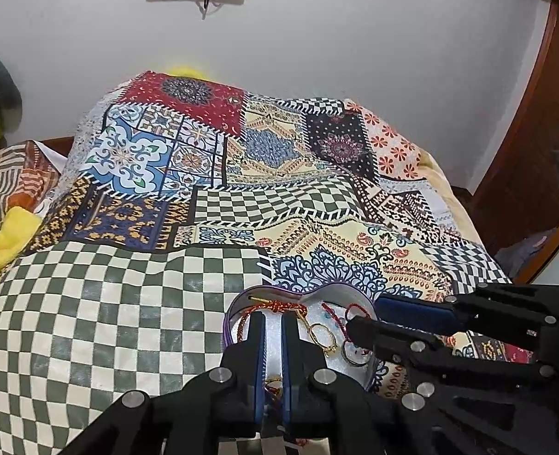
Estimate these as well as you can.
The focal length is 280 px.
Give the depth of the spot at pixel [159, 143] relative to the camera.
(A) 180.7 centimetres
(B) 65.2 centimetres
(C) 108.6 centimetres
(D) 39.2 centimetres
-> D
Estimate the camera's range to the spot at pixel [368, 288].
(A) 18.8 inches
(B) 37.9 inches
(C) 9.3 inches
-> C
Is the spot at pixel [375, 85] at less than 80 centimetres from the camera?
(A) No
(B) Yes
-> A
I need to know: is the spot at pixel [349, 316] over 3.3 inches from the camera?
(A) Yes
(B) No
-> A
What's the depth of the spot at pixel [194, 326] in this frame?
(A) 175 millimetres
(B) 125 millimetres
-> A
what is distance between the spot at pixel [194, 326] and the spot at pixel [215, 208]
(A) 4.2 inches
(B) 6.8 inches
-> B
